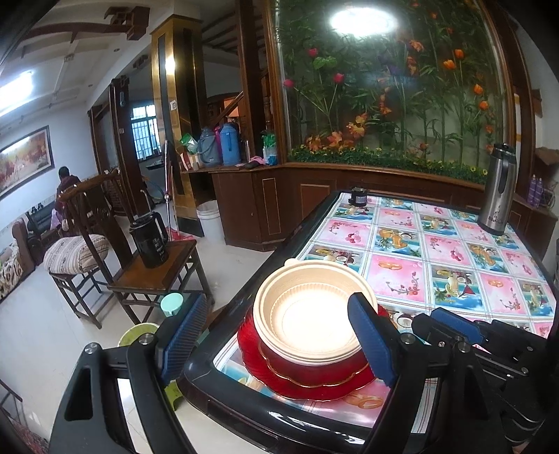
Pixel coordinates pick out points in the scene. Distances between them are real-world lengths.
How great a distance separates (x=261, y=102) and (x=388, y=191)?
1182mm

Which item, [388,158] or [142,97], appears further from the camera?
[142,97]

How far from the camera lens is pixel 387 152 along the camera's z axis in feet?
4.10

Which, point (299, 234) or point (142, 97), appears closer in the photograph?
point (299, 234)

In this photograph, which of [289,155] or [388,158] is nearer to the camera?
[388,158]

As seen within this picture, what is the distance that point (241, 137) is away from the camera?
163.5 centimetres

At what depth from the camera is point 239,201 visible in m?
1.70

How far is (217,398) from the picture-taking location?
20.7 centimetres

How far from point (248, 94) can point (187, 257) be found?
4.137 ft

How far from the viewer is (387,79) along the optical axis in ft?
3.18

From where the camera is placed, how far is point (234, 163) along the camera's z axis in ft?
5.46

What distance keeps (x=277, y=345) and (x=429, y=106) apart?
1.57 meters

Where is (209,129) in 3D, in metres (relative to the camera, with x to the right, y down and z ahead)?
(-0.595, -0.941, 1.659)

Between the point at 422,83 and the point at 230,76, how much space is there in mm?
3629

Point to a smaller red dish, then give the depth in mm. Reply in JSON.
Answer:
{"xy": [314, 370], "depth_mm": 209}

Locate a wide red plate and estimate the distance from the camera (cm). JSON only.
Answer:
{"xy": [269, 377], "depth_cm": 20.8}

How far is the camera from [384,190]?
1.30 meters

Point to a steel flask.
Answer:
(498, 190)

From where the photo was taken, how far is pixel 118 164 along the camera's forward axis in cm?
272.0

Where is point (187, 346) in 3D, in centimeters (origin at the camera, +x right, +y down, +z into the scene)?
(-4.4, 5.3, 8.8)
